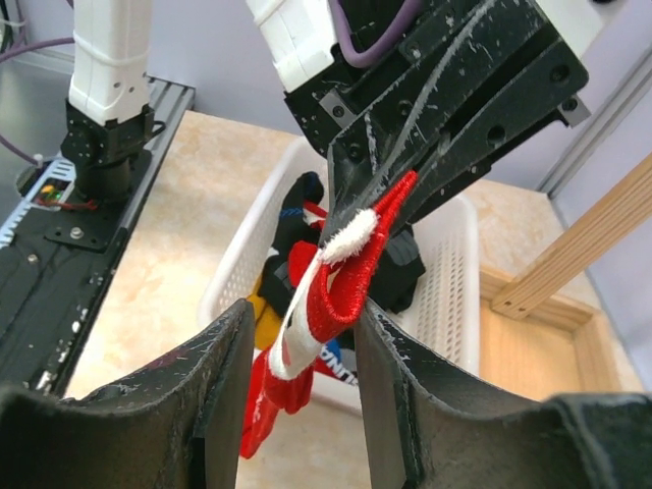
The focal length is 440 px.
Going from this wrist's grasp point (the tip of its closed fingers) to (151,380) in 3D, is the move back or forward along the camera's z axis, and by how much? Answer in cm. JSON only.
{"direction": "back", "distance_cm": 7.0}

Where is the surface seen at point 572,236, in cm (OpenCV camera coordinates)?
(28.0, -0.9, 50.5)

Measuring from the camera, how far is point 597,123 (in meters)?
0.802

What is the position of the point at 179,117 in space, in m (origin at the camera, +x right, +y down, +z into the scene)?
(-0.244, -0.211, 0.728)

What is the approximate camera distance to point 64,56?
0.743 meters

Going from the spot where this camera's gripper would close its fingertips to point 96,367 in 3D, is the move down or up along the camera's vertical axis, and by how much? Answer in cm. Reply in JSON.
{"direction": "down", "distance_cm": 10.0}

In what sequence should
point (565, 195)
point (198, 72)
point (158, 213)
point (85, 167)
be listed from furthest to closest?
1. point (565, 195)
2. point (198, 72)
3. point (158, 213)
4. point (85, 167)

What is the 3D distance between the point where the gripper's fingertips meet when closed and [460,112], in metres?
0.098

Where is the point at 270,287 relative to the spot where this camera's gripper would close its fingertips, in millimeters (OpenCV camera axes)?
(-52, 25, 320)

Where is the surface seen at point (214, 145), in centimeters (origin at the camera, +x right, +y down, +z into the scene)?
(-18.0, -16.0, 70.6)

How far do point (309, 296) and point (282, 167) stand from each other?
414mm

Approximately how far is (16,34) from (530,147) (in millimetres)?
935

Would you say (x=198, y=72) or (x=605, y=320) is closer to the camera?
(x=605, y=320)

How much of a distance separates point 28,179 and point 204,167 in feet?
0.754

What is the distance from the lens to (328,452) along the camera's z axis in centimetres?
43.3

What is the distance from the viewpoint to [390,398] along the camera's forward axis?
82 mm

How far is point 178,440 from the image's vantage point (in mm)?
61

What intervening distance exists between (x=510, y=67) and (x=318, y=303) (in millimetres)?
120

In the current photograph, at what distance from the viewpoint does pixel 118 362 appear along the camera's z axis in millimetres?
436

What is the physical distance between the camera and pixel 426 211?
0.726 feet

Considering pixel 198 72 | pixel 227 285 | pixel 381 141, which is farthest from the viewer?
pixel 198 72

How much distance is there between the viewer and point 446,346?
1.538ft

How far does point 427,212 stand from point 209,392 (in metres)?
0.165

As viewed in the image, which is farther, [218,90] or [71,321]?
[218,90]

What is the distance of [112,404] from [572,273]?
1.892 ft

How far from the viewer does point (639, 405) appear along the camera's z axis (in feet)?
0.110

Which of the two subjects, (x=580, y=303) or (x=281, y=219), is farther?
(x=580, y=303)
